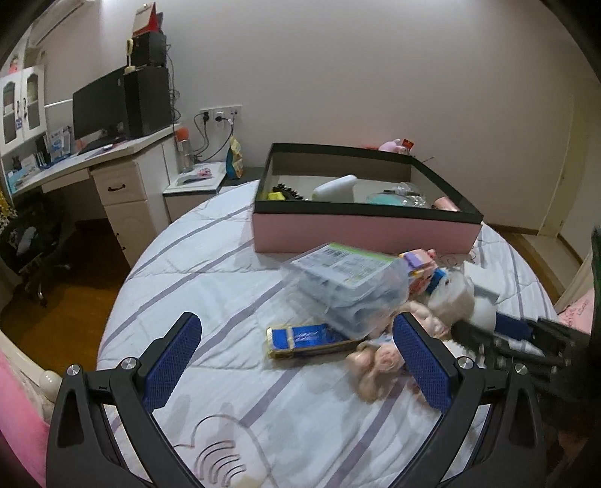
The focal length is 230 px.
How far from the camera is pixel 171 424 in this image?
0.098 m

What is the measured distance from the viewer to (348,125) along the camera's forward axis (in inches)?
47.09

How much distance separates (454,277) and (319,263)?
11.0 cm

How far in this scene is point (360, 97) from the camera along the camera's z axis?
108.7 cm

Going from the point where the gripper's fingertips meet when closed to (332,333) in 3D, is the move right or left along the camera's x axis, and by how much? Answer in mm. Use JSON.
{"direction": "right", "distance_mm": 26}

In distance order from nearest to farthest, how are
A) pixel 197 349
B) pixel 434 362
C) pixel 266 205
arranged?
pixel 434 362 → pixel 197 349 → pixel 266 205

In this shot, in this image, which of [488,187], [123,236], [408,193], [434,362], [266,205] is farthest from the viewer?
[488,187]

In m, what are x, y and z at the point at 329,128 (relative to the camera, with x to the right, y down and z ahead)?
(0.198, -0.685, 1.204)

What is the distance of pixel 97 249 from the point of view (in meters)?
1.286

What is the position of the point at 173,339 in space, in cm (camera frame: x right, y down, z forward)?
(-4.9, 3.8, 8.0)

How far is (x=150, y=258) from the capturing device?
0.722 feet

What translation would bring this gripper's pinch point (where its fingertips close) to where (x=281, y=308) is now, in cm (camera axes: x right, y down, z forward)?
(-1.1, 1.4, 5.1)

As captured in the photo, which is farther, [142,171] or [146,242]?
[146,242]

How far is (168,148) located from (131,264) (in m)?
0.668

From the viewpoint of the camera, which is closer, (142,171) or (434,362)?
(434,362)

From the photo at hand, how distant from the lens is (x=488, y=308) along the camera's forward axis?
0.439 feet

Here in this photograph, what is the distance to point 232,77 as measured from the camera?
0.988 meters

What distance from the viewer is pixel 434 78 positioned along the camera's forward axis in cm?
96.1

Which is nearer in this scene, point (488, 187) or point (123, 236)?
point (123, 236)

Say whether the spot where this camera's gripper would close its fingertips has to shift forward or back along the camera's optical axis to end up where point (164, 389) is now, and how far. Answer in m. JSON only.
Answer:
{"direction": "back", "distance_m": 0.066}

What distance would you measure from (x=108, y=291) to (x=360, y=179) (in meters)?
1.403

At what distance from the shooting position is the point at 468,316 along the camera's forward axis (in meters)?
0.133

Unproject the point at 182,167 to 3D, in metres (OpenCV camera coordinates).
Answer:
(-0.642, -0.452, 1.158)

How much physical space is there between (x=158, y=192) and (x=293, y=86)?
2.948 ft

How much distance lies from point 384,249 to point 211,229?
200 mm

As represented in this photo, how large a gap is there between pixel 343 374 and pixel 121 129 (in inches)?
62.65

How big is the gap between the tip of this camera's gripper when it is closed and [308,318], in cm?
5.0
